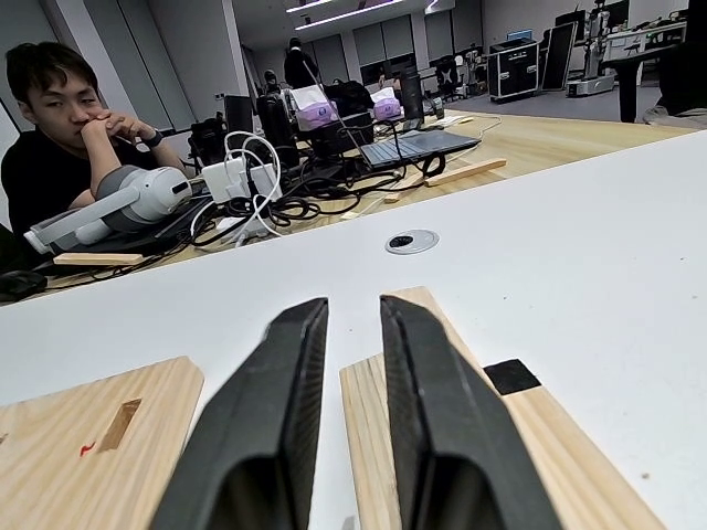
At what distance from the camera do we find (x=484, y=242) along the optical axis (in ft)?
1.043

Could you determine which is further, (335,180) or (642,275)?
(335,180)

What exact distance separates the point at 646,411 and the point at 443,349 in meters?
0.149

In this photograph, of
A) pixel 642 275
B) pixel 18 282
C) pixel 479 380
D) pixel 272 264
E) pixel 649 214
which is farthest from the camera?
pixel 18 282

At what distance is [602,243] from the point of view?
271mm

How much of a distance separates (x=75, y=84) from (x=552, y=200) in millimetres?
1143

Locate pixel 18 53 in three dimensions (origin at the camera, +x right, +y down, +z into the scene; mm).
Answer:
(-809, -559, 777)

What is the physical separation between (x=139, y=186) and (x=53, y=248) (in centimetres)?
19.7

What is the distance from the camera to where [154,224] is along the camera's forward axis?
0.631m

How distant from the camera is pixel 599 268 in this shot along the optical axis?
0.805 feet

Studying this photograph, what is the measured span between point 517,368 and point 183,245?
546mm

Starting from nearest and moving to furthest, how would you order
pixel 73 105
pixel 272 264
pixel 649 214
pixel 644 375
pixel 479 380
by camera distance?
pixel 479 380, pixel 644 375, pixel 649 214, pixel 272 264, pixel 73 105

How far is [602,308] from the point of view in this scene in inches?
8.35

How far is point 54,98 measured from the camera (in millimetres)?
839

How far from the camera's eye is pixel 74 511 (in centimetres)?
14.7

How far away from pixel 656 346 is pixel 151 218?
701 millimetres

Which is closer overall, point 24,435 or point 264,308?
point 24,435

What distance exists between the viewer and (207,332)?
293 mm

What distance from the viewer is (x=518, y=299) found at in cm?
23.8

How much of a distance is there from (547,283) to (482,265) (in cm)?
5.3

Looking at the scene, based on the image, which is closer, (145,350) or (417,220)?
(145,350)

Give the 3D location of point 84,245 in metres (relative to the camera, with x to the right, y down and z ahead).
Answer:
(-0.496, -0.072, 0.619)

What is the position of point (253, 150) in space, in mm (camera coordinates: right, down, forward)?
(-174, -234, 585)
